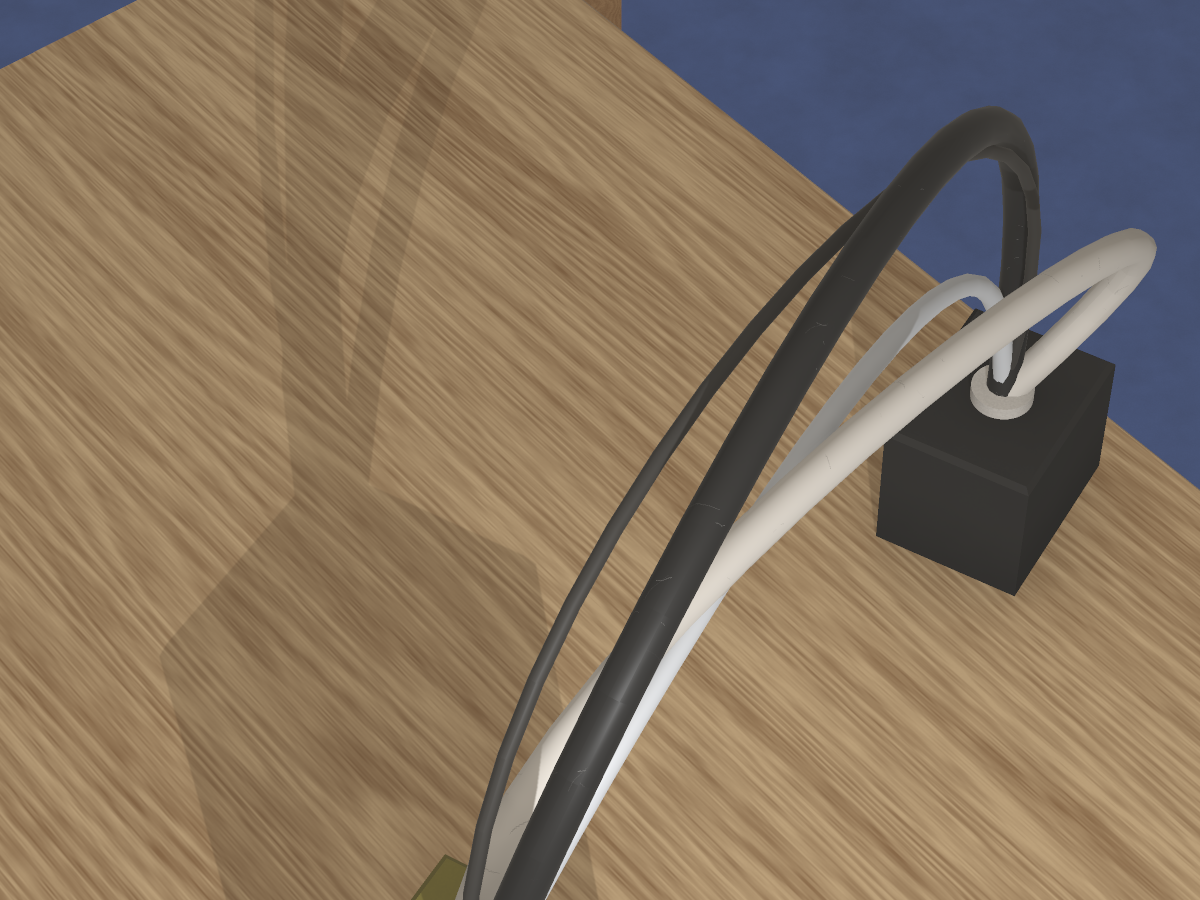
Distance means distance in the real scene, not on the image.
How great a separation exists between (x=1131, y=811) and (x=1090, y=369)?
16.0 centimetres

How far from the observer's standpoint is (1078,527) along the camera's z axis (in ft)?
3.673

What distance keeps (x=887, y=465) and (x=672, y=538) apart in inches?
13.80

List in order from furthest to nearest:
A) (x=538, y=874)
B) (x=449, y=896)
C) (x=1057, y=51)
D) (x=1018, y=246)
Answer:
(x=1057, y=51), (x=1018, y=246), (x=449, y=896), (x=538, y=874)

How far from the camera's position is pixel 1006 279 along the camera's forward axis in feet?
3.426

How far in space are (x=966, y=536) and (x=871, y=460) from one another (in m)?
0.067

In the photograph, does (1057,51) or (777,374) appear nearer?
(777,374)

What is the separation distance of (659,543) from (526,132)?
0.225 m

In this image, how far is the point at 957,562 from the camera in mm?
1100

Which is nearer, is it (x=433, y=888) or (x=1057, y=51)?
(x=433, y=888)

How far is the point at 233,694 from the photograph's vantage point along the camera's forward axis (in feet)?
3.524

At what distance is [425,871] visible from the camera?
1025 millimetres

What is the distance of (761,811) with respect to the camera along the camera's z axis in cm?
103.9

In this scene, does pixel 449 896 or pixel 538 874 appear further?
pixel 449 896

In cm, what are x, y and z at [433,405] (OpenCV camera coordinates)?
(-6.3, -1.7, 116.3)

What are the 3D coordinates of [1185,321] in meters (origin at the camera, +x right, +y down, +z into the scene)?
(0.399, -0.087, 2.100)

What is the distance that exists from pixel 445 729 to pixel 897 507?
0.589 ft

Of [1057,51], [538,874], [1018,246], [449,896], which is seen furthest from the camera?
[1057,51]

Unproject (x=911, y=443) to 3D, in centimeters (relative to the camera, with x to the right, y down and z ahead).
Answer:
(10.8, -0.2, 107.1)

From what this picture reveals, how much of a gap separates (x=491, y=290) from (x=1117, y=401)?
0.934 m

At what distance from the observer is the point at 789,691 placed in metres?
1.072

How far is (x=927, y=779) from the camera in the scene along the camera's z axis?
104.7 cm

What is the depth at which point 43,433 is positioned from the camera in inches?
45.51
